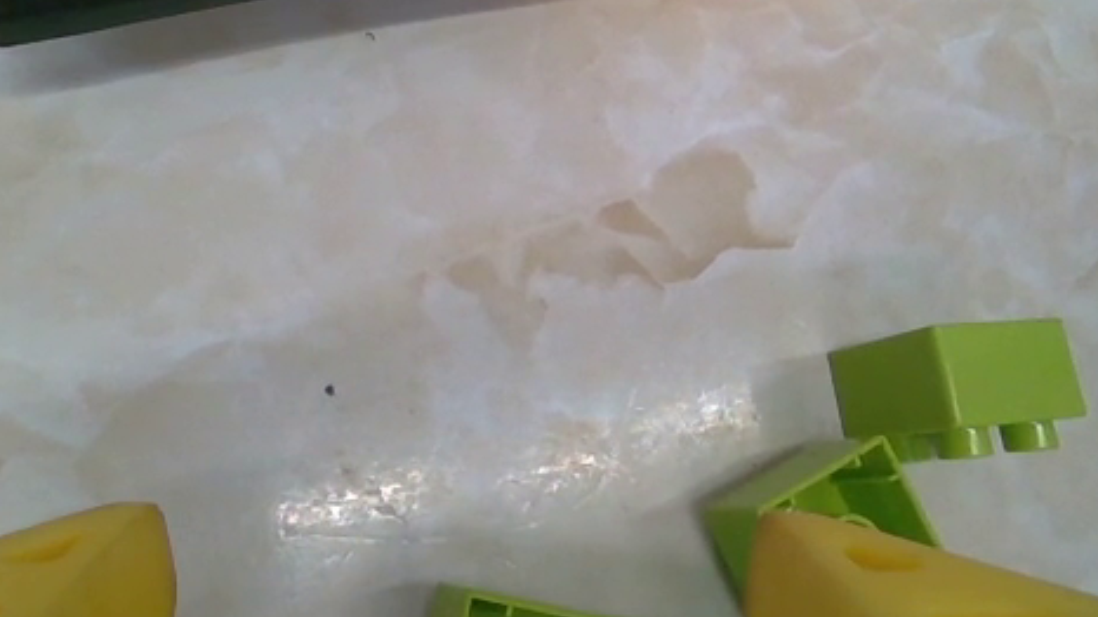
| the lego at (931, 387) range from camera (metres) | 0.172 |
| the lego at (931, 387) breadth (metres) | 0.024 |
